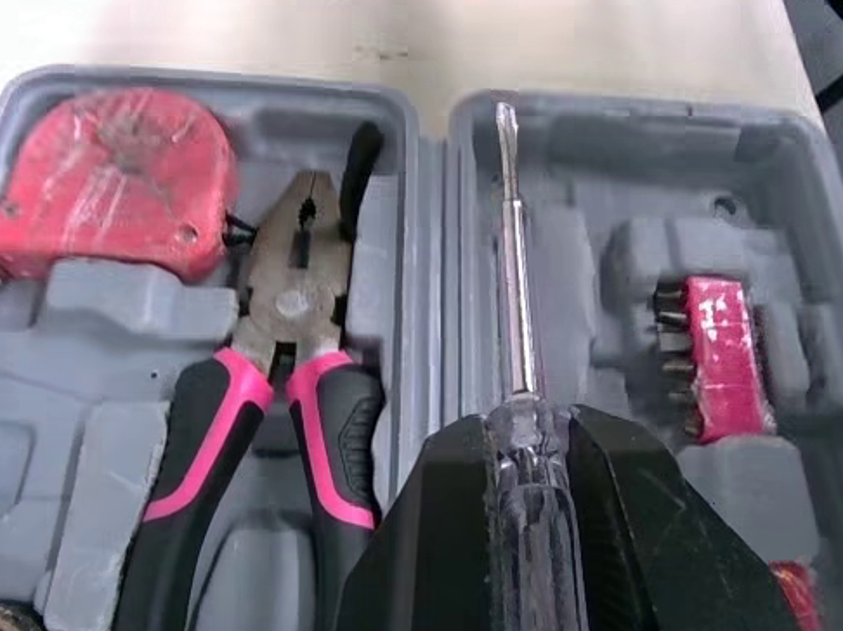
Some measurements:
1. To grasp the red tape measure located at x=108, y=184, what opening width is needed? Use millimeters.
Roughly 60mm.
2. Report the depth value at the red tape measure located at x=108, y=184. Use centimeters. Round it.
The red tape measure located at x=108, y=184 sits about 18cm away.
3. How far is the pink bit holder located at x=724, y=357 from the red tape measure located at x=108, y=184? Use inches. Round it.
Approximately 7in.
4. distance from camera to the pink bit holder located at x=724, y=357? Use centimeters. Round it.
Its depth is about 17cm.
